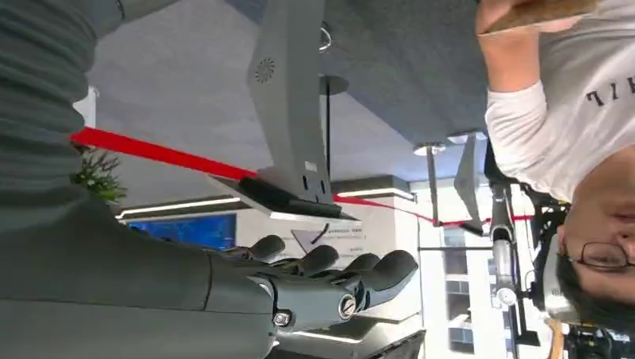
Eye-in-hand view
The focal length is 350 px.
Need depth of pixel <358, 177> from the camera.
About 5.58 m.
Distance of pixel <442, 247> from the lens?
About 5.39 m.
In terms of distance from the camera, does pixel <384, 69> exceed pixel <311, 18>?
Yes.
